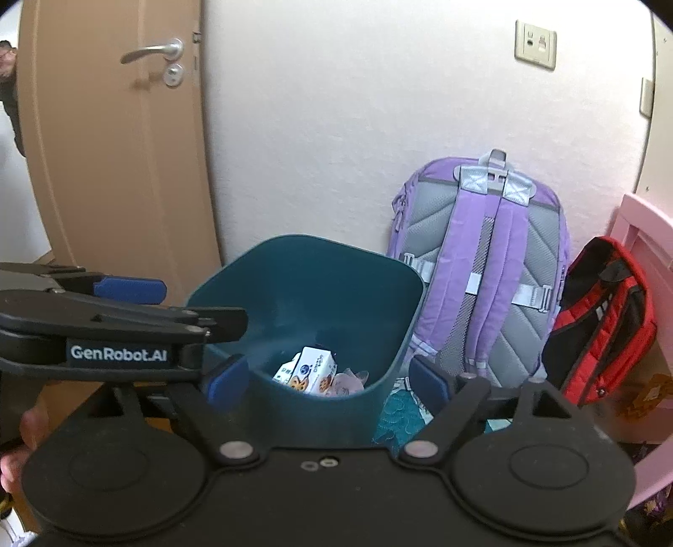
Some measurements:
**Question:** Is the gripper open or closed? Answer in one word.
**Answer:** Open

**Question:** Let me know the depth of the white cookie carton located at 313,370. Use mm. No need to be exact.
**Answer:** 460 mm

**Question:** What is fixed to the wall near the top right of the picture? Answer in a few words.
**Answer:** A wall socket plate

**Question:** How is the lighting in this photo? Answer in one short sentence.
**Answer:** The scene is evenly and clearly lit.

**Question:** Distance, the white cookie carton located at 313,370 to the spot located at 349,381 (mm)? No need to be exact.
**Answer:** 57 mm

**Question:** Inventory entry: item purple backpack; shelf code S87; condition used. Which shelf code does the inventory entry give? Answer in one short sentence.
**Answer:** The shelf code is S87.

